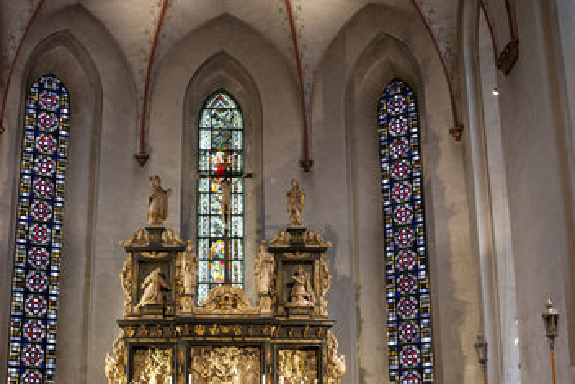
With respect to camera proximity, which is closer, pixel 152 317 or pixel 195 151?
pixel 152 317

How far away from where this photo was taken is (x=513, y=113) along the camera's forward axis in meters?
16.7

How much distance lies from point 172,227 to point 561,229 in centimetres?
913

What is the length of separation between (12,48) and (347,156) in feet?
25.2

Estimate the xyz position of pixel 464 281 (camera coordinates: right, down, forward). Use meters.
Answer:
(3.59, 1.83, 19.14)

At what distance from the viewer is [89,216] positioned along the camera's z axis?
2046 centimetres

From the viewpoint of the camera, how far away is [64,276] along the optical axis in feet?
65.5

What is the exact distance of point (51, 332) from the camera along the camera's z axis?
1950 centimetres

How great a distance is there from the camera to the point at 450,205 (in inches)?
778

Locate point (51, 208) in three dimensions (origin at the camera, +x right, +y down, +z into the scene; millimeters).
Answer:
(-5186, 358, 20448)

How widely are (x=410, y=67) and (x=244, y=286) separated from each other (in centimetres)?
624

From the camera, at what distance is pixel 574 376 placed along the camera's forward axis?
13.8 meters

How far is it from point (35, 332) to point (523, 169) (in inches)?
406

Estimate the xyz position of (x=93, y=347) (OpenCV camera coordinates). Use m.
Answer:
(-4.05, 3.24, 19.40)

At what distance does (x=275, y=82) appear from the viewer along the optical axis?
2227 cm

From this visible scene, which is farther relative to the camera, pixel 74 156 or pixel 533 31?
pixel 74 156

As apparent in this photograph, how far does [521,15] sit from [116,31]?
32.0 feet

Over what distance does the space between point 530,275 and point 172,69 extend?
10.3 metres

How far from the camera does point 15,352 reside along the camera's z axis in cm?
1896

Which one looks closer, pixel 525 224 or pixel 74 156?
pixel 525 224

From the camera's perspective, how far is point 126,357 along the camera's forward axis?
56.9 feet
